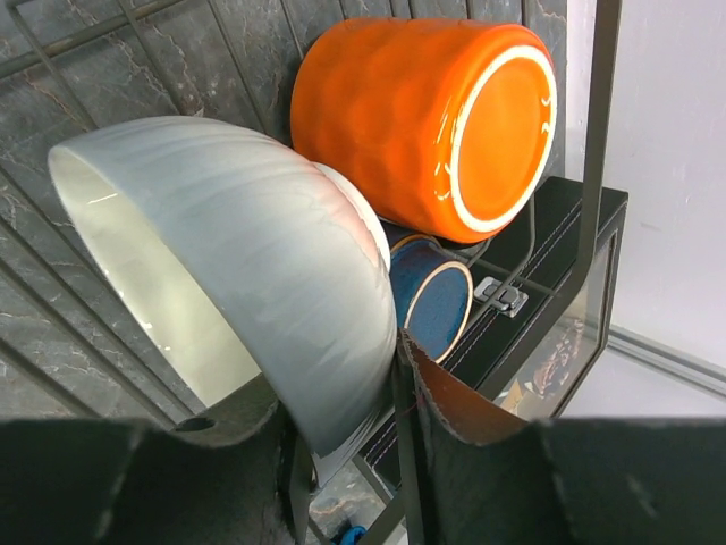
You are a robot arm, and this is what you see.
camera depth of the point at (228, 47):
19.1 centimetres.
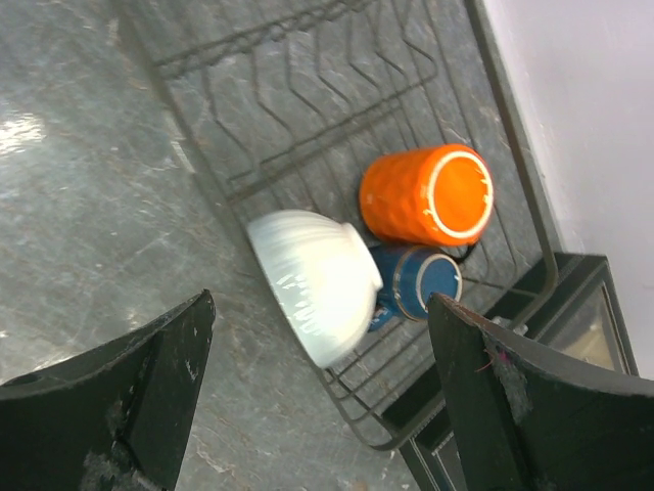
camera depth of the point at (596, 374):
7.4 centimetres.
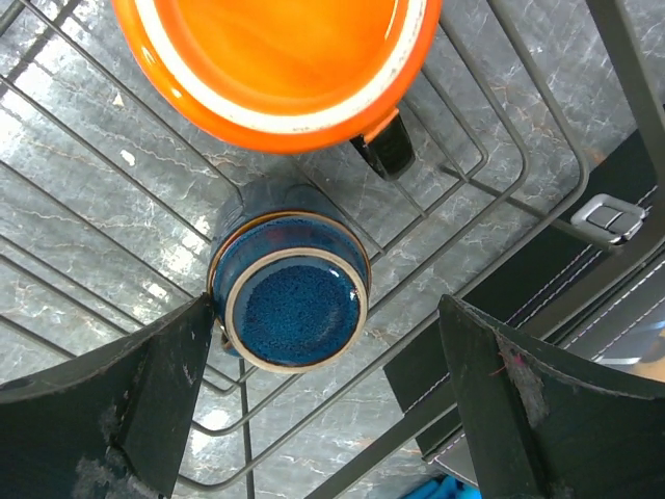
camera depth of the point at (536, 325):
15.6 centimetres.
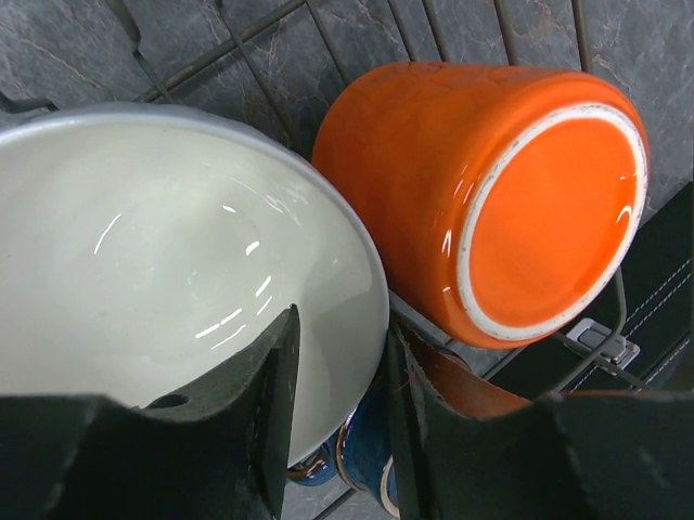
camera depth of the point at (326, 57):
18.0 centimetres.
